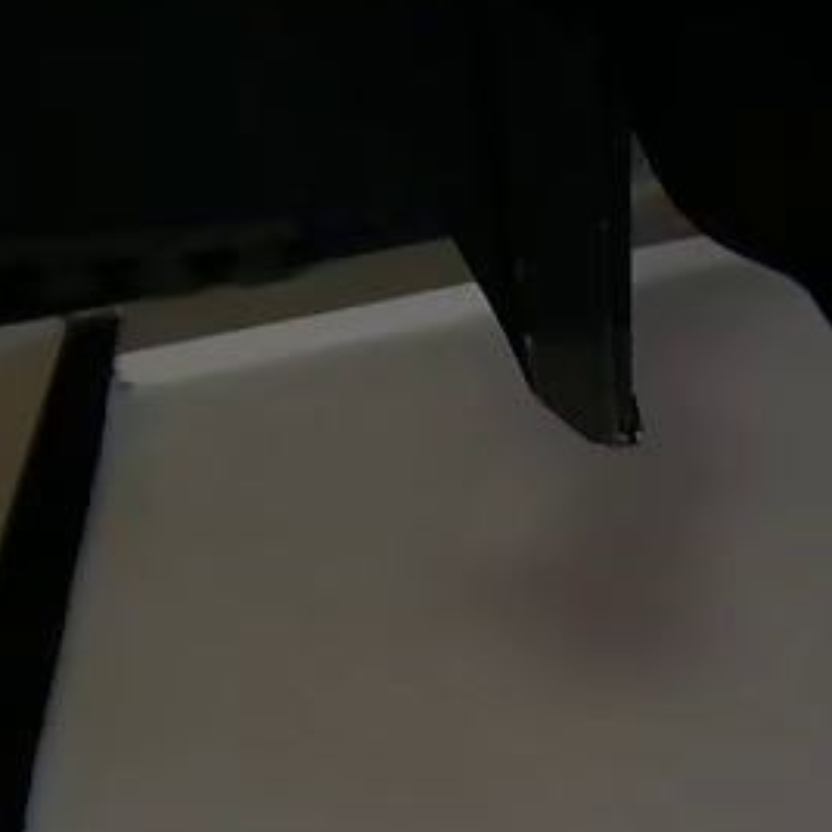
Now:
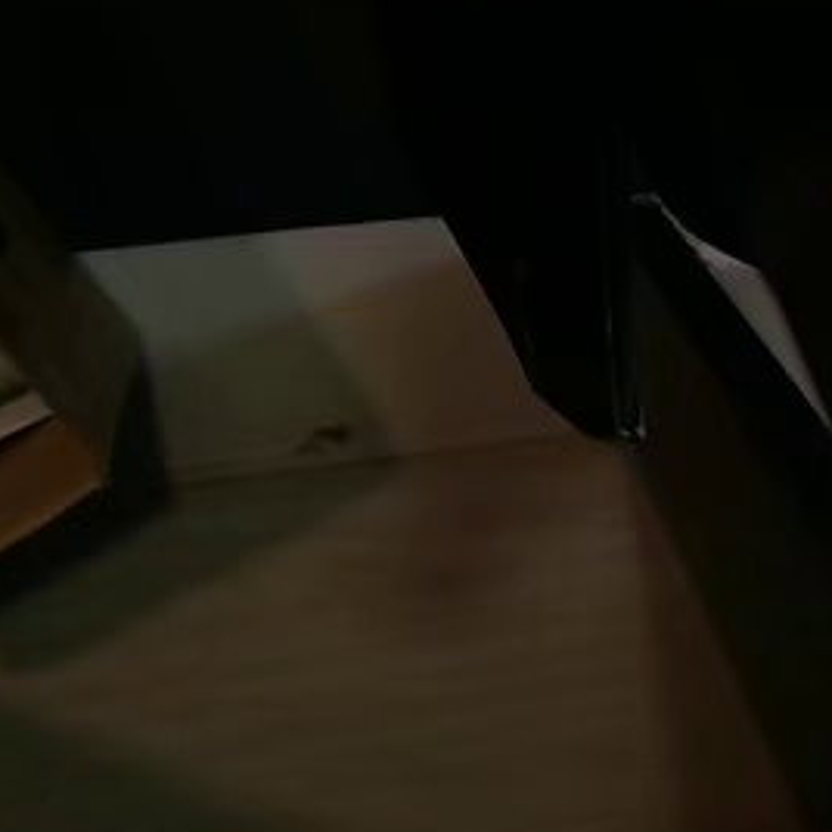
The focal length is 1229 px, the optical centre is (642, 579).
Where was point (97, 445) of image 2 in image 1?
out of view
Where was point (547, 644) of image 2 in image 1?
hidden
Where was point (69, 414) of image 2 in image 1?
out of view
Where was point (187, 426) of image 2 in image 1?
out of view
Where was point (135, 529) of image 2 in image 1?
out of view
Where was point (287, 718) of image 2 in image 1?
out of view
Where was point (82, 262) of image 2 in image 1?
out of view
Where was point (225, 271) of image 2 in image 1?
out of view
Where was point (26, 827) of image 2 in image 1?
out of view
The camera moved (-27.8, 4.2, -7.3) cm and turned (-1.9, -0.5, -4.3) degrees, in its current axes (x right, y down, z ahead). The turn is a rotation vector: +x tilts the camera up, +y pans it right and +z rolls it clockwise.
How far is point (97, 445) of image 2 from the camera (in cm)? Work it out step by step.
In image 1: out of view, so can't triangulate
Depth ≈ 59.1 cm
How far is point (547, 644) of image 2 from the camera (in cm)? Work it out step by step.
In image 1: hidden, so can't triangulate
Depth ≈ 89.3 cm
